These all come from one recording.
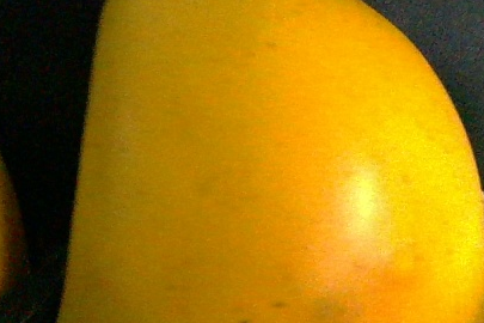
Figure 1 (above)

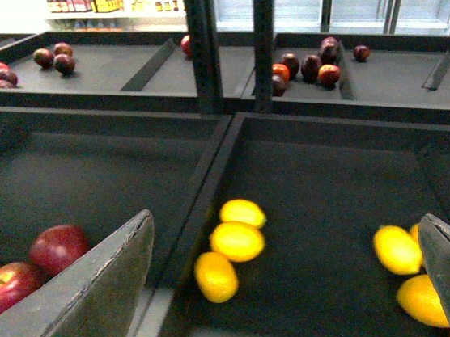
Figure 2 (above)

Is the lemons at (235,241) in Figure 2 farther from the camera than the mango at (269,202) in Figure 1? yes
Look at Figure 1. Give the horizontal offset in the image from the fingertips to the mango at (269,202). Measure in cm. 0.6 centimeters to the left
